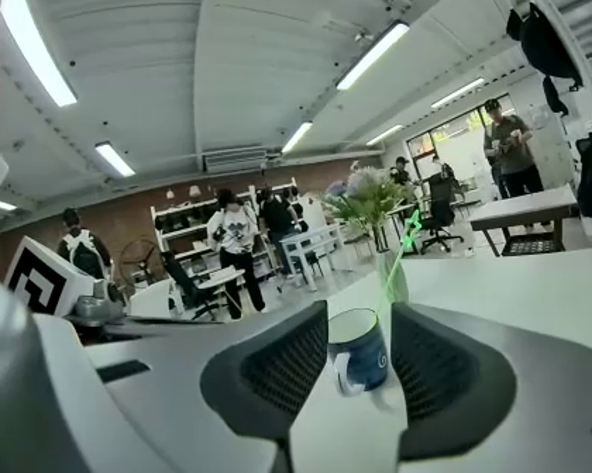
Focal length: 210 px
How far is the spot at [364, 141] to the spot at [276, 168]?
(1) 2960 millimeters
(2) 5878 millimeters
1
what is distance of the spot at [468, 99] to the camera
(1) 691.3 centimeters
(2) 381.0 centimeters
2
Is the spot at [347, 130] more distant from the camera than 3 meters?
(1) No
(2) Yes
2
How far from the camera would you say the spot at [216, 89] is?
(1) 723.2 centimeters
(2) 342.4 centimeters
2
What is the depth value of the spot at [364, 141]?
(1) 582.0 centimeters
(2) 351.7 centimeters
1
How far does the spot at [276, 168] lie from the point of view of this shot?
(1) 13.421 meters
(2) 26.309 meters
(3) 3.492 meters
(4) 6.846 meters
4
